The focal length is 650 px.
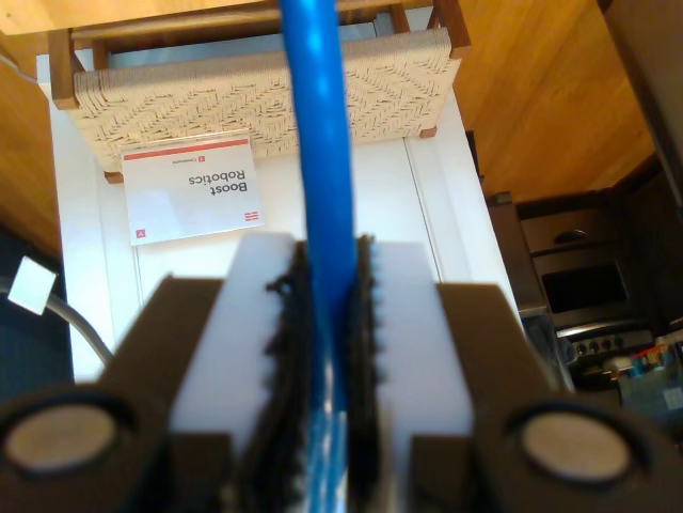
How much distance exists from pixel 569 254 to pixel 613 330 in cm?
42.1

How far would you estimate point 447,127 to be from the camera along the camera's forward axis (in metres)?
1.737

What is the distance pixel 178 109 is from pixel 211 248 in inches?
13.08

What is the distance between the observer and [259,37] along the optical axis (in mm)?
1679

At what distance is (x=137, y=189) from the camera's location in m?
1.496

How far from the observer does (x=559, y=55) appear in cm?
215.0

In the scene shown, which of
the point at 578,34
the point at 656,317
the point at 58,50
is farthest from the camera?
the point at 656,317

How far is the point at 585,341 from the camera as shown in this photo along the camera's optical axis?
314.2 centimetres

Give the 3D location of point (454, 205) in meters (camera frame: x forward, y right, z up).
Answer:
(1.650, 0.266, 0.123)

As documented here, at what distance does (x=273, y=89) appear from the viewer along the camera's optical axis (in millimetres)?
1400

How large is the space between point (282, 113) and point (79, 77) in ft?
1.400

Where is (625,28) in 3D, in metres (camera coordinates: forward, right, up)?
(1.830, 0.773, 0.631)

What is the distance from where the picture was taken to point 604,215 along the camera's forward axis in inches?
132.39

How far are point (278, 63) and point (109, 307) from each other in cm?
66.8

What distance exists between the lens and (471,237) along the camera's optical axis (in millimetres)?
1622

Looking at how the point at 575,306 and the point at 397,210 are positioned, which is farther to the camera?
the point at 575,306

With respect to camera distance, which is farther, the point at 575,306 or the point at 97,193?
the point at 575,306
